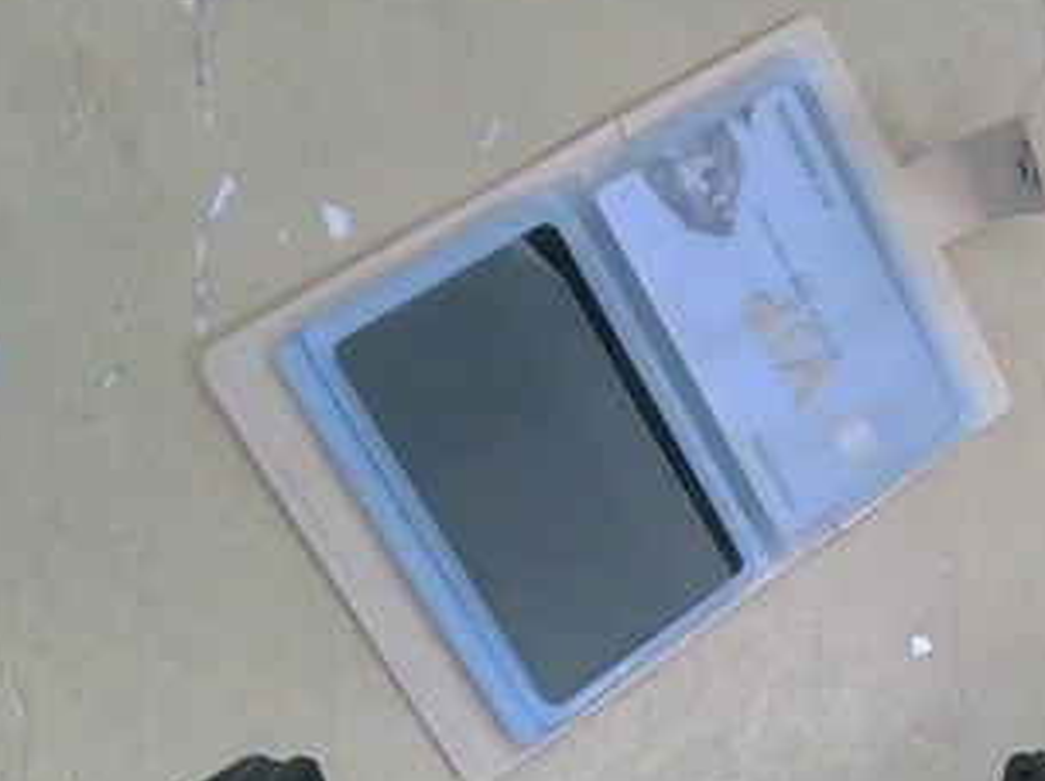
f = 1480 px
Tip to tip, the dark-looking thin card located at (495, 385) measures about 84 mm.
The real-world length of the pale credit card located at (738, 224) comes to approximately 87 mm.
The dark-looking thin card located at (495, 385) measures 52 mm across.
